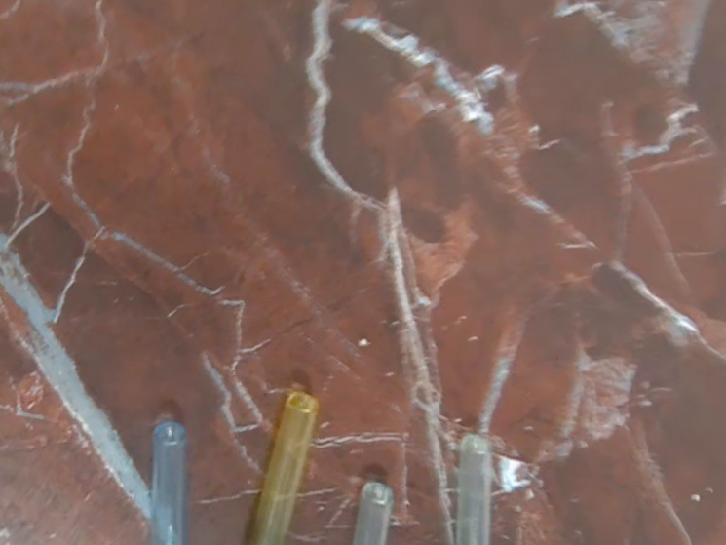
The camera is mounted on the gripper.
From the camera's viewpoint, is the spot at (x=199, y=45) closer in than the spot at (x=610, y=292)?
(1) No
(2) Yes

(2)

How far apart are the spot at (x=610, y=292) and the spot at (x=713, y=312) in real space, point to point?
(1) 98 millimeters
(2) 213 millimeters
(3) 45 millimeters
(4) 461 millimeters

(3)

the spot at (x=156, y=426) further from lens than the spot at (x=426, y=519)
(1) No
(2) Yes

(1)

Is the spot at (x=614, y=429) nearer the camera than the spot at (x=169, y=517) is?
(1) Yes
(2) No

(2)

